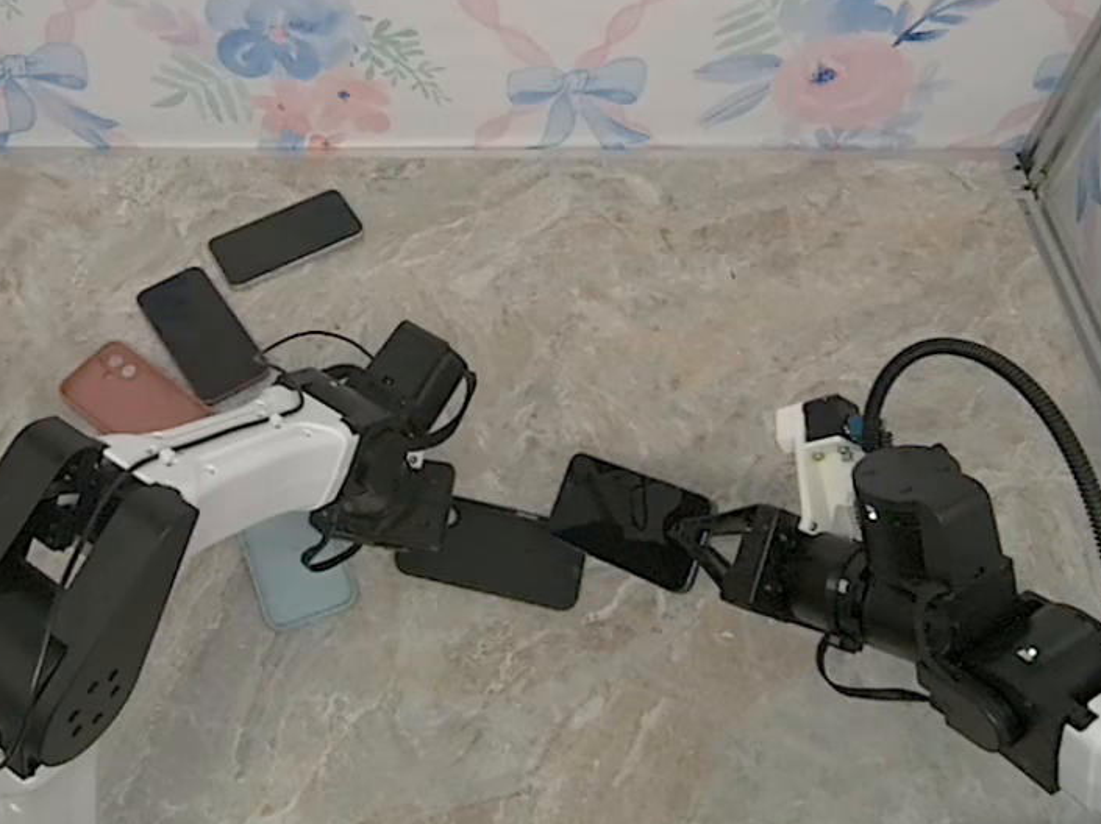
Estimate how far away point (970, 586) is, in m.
0.622
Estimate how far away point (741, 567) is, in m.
0.725
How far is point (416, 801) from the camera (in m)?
0.833
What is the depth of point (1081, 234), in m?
1.217
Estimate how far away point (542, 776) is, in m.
0.844
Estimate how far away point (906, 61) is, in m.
1.187
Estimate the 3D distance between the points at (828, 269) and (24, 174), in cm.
82.6
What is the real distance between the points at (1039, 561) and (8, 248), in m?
0.973
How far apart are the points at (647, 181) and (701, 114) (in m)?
0.097
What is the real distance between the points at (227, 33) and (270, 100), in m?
0.093
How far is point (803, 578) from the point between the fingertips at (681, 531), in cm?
11.8
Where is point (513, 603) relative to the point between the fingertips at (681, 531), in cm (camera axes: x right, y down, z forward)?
-10.9, 8.1, 11.1
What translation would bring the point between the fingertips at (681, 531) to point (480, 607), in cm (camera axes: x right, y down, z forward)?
-13.6, 8.3, 10.3
